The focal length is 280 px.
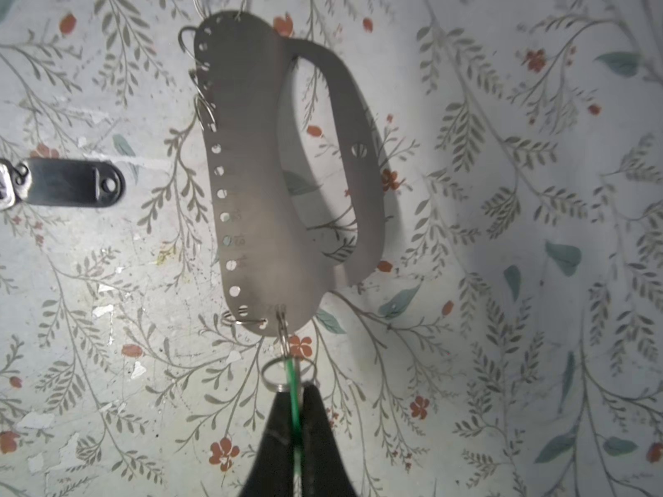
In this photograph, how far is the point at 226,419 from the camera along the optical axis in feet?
0.531

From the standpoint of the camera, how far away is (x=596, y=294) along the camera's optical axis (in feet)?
0.707

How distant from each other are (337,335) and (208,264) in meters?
0.086

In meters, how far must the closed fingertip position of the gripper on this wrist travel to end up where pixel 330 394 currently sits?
0.090

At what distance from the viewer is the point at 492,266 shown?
0.193 metres

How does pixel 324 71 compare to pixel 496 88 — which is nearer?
pixel 324 71

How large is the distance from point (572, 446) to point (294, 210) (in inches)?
10.13

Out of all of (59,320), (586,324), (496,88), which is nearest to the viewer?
(59,320)

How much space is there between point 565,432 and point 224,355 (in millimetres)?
246

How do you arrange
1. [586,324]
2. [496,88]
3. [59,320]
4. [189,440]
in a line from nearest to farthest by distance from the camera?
1. [59,320]
2. [189,440]
3. [496,88]
4. [586,324]

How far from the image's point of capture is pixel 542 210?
196 mm

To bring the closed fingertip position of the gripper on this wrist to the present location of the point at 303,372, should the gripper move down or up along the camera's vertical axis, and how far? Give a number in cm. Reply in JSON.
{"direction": "down", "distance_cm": 2.2}

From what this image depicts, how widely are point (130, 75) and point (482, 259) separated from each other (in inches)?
8.81

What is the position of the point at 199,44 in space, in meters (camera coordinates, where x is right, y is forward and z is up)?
(-0.068, 0.134, 0.098)

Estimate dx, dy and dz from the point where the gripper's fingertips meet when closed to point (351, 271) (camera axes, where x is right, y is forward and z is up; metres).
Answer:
(0.023, 0.074, 0.036)

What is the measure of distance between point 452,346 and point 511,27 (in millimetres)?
184

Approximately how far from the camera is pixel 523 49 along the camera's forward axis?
0.179 metres

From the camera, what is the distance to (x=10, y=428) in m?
0.133

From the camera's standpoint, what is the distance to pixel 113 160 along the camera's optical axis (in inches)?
5.14

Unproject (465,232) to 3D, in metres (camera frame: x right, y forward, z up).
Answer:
(0.082, 0.185, 0.010)

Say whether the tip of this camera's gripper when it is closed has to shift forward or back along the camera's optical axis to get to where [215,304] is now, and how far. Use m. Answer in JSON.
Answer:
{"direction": "forward", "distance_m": 0.057}

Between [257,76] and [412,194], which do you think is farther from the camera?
[412,194]

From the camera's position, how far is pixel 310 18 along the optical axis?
0.481 feet

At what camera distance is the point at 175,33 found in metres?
0.131

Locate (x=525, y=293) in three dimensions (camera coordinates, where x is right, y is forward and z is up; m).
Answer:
(0.126, 0.201, -0.027)

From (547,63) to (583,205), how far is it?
88mm

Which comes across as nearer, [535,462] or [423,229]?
[423,229]
